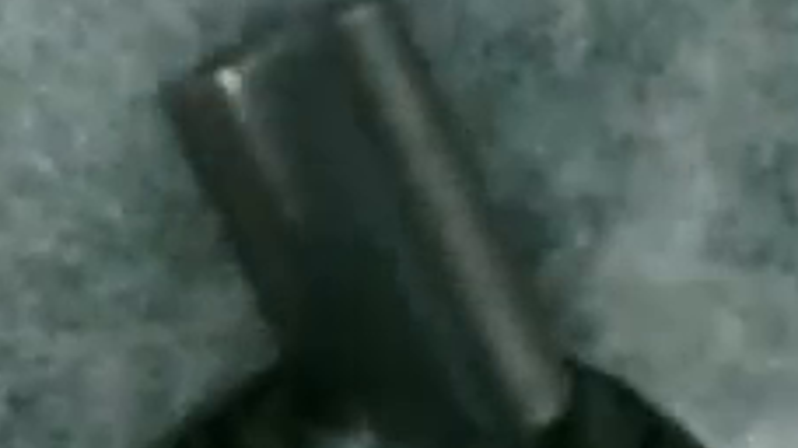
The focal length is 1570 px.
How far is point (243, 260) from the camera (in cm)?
12.5
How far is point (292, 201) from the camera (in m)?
0.117
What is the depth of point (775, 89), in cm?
14.0
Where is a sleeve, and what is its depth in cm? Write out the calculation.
Pixel: (365, 236)
Endpoints: (267, 314), (492, 201)
Apparent span = √((492 − 267)² + (314 − 201)²) = 252 px
Actual span ≈ 2.0 cm
Distance = focal length × actual span ÷ apparent span = 1570 × 2.0 ÷ 252 = 12.5 cm
